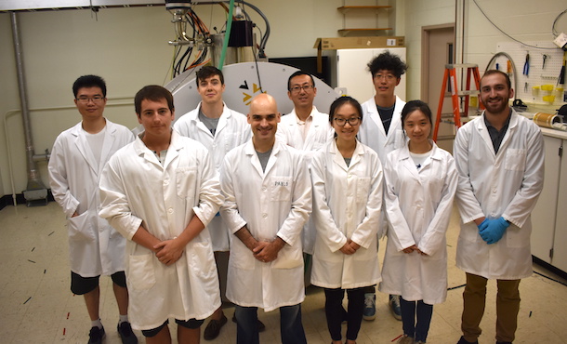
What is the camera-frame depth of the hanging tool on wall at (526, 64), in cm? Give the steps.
Edges: (528, 52), (525, 76)
True span parallel to the image plane ≈ 19.5 cm
Apparent span = √((528 - 525)² + (76 - 52)²) = 24 px
Focal length ≈ 470 px
Depth = focal length × true span / apparent span = 470 × 19.5 / 24 = 381.9 cm
